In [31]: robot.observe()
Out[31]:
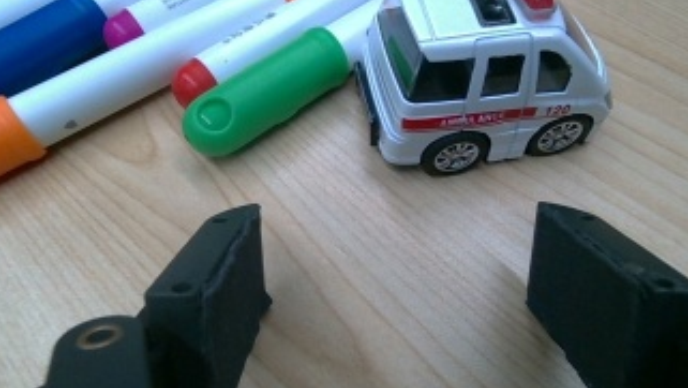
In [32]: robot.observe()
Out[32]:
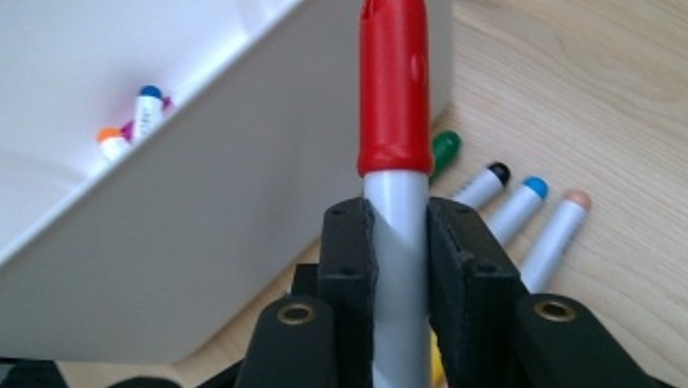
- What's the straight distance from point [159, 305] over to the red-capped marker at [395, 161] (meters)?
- 0.145 m
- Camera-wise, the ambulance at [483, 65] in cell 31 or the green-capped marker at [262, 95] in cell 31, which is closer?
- The ambulance
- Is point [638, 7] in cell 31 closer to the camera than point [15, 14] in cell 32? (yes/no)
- Yes
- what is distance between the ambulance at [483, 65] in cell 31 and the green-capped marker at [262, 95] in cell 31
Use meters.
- 0.054 m
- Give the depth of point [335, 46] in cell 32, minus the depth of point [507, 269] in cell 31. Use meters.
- 0.057 m
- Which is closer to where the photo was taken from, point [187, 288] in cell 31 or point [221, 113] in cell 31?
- Point [187, 288] in cell 31
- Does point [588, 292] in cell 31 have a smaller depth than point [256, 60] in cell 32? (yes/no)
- Yes
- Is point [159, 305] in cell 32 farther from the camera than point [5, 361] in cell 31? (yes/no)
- Yes
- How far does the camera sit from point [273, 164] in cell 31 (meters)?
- 0.126 m
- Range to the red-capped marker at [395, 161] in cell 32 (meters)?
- 0.092 m
